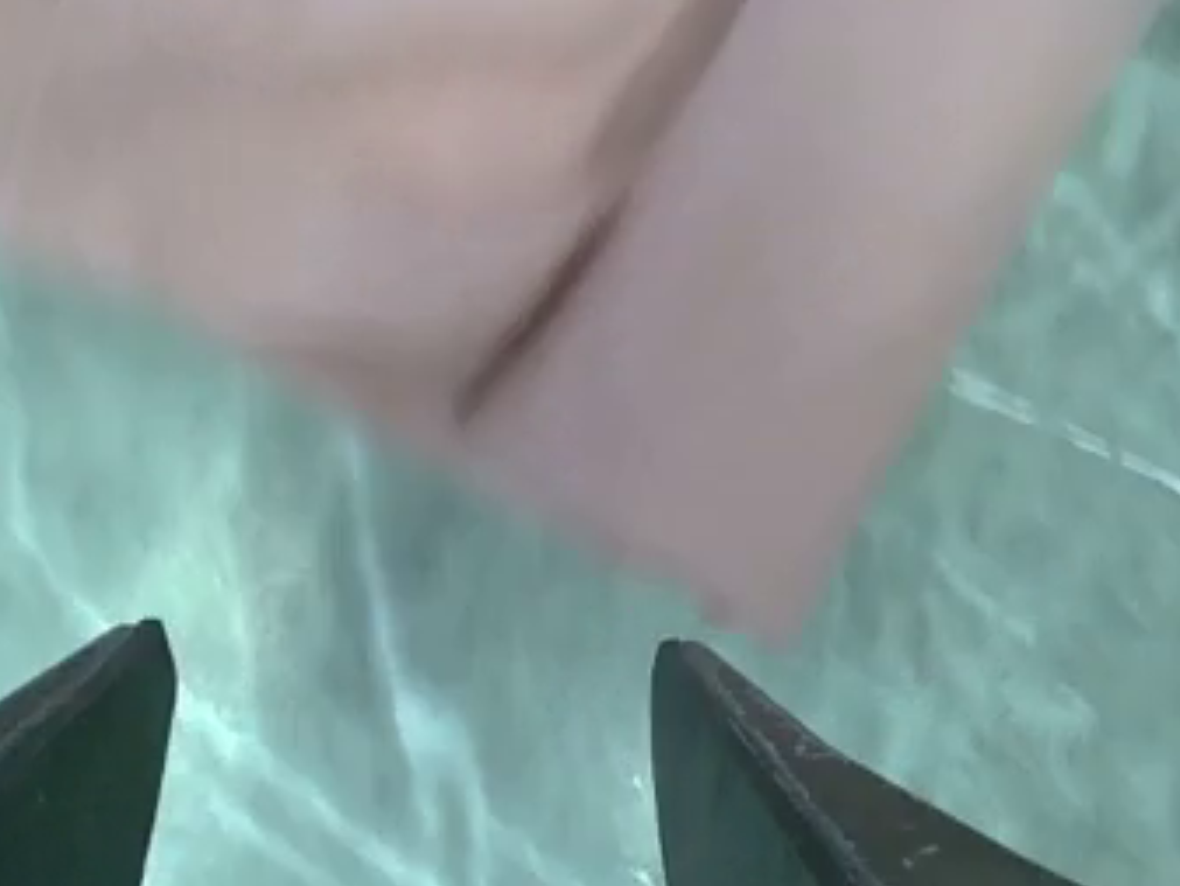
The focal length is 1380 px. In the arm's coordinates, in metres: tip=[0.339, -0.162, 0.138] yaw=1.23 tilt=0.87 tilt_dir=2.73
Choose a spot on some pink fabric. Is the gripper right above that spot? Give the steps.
Pink fabric: at (586, 54)
Going straight down, the gripper lands at: (382, 579)
Offset right in the image ≈ 0.039 m
Offset up in the image ≈ 0.106 m
Image right, in the arm's axes = (cos(yaw), sin(yaw)) = (cos(1.23), sin(1.23)) = (0.334, 0.942)
Image up, in the arm's axes = (-sin(yaw), cos(yaw)) = (-0.942, 0.334)
Move = offset right · image right + offset up · image up = 0.039 · (0.334, 0.942) + 0.106 · (-0.942, 0.334) = (-0.087, 0.072) m
Target = tip + move = (0.339, -0.162) + (-0.087, 0.072) = (0.252, -0.090) m
Distance to move = √((-0.087)² + 0.072²) = 0.113 m
Lined up (within 0.02 m)? 0.113 ≥ 0.02, so no
